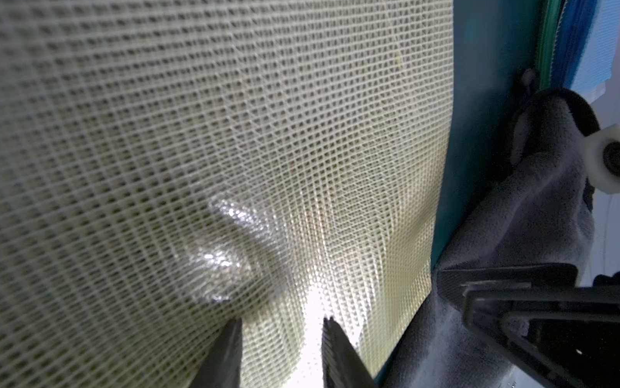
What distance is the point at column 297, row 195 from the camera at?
94 mm
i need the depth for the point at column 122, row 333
68 mm
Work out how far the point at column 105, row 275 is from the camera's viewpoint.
62 mm
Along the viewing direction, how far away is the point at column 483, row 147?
195 mm
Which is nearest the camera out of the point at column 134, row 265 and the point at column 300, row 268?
The point at column 134, row 265
